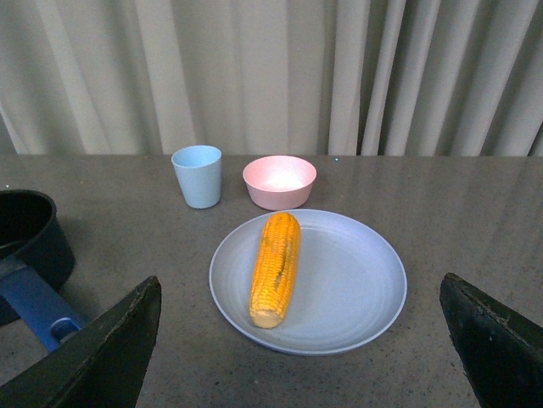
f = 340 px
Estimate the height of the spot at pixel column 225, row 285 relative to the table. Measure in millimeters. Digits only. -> 15
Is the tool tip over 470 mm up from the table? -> Nope
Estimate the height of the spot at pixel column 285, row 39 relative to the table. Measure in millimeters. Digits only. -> 229
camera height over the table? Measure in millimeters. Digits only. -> 305
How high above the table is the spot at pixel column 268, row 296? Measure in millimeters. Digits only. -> 44
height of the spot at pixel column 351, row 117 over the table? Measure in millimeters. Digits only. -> 89
